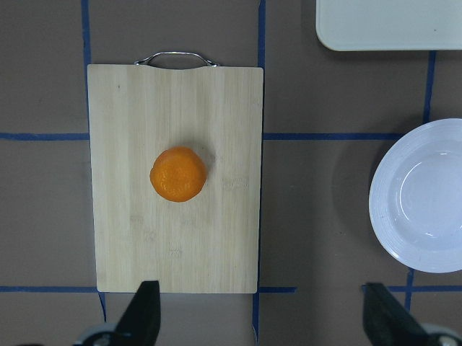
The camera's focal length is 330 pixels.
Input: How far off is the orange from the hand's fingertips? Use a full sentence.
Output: The orange is located 0.278m from the end effector's fingertips.
